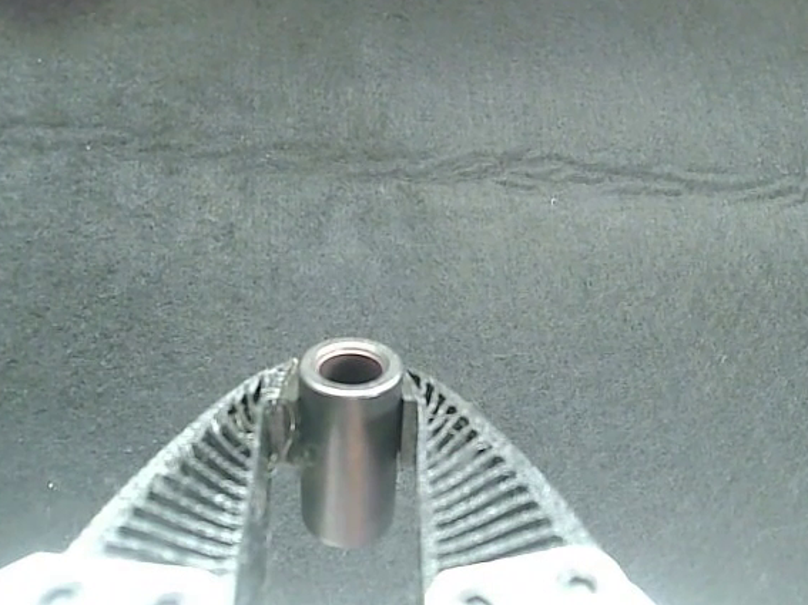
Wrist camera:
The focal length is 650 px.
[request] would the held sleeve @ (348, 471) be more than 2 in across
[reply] nope
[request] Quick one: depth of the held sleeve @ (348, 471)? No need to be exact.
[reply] approx. 5 in
